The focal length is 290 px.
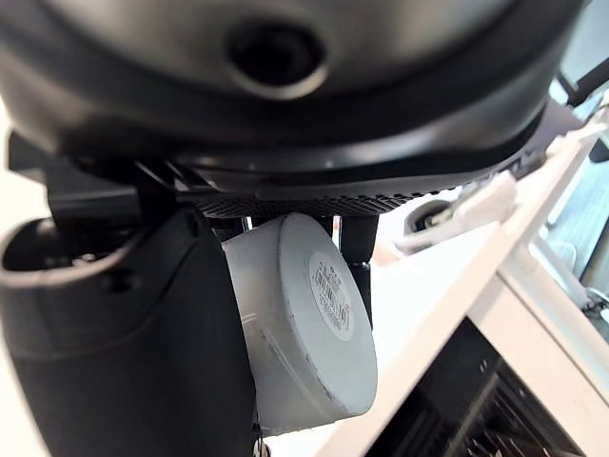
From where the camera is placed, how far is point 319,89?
0.148ft

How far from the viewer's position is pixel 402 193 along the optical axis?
0.08m

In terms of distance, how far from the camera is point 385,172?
0.07 meters

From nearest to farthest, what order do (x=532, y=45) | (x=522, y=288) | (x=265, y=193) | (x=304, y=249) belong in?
1. (x=532, y=45)
2. (x=265, y=193)
3. (x=304, y=249)
4. (x=522, y=288)

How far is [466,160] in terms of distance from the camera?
6.3cm

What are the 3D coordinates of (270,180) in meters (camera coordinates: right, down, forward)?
(-0.008, -0.013, 0.065)

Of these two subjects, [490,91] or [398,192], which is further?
[398,192]

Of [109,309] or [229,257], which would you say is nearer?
[109,309]

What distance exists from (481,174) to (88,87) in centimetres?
8.0

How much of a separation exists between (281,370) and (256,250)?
1.43 inches

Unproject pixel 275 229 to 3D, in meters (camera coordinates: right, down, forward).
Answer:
(-0.009, -0.003, 0.094)

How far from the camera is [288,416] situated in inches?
3.30

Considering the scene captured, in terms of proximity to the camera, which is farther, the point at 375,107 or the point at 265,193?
the point at 265,193

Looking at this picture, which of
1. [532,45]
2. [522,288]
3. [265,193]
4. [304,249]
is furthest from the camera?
[522,288]

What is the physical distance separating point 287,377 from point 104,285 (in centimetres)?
5.6

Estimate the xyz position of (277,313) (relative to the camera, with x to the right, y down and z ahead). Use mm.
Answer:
(-7, 21, 81)

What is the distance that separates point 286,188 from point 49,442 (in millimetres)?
63

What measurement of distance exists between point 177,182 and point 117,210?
0.01 metres

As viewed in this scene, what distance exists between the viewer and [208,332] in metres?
0.06

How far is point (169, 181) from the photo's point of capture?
0.06 meters

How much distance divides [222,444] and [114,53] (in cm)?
7.5

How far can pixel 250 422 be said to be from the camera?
0.238ft

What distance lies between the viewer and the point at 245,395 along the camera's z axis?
0.234 feet
